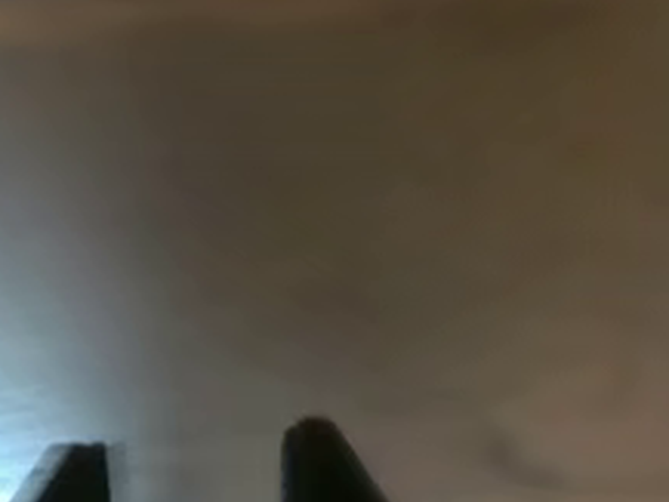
### Need the closer of point (460, 448) and point (143, 257) to the camera.
Point (143, 257).

### Has point (488, 247) got more than 0.7 m of space between it and the camera?
Nope.

### If I'm looking through this camera, how far away is point (29, 146)?
0.356 m.

